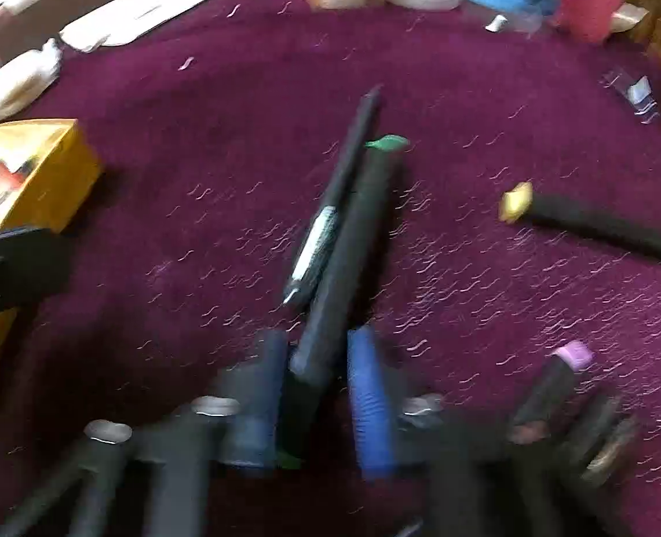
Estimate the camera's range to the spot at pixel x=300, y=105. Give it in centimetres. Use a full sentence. The spot at pixel x=300, y=105 is at a depth of 20.8 centimetres.
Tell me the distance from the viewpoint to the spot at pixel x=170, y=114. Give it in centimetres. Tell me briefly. The depth of the spot at pixel x=170, y=114 is 22.0 centimetres.
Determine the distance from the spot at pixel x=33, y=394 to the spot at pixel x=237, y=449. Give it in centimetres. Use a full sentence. Measured point to point, the spot at pixel x=33, y=394 and the spot at pixel x=237, y=449 are 14.2 centimetres apart.
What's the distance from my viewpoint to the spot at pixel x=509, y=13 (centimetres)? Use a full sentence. In this image, the depth of the spot at pixel x=509, y=13 is roughly 23.3 centimetres.
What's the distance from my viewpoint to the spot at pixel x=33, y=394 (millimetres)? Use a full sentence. Along the camera's viewing axis, the spot at pixel x=33, y=394 is 124 millimetres out.
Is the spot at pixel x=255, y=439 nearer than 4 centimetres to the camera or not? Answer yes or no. No
